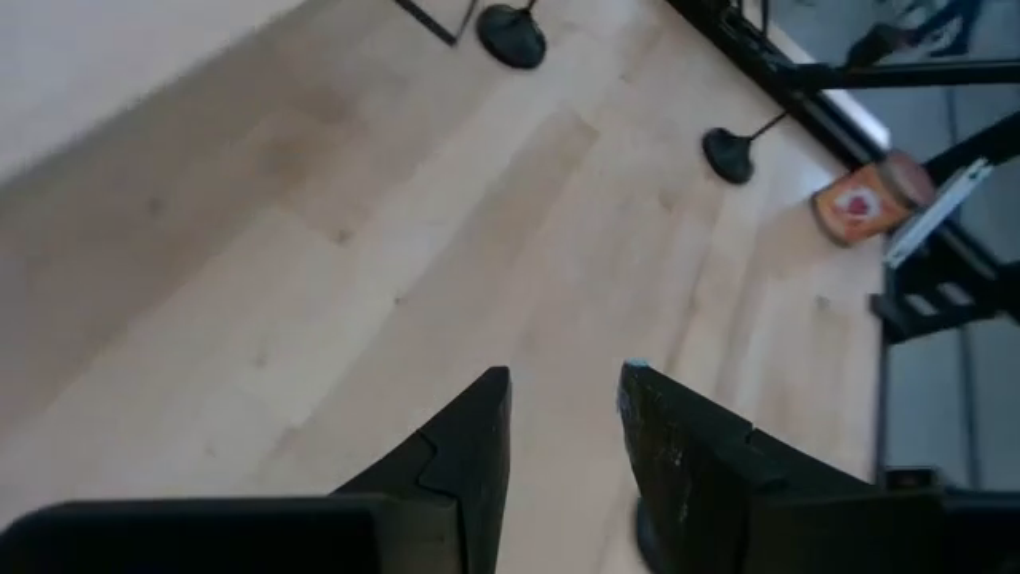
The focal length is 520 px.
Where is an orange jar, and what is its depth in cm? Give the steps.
Position in the image: (872, 198)
Opposite edges: (857, 171), (889, 230)
Size in pixels = sqrt((889 - 857)^2 + (230 - 171)^2) = 67 px
Physical size: about 7.2 cm
Distance from the camera = focal length * physical size / size in pixels = 520 * 7.2 / 67 = 55.9 cm
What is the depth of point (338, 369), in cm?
28.7
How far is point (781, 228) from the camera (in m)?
0.547
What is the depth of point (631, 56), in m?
0.547
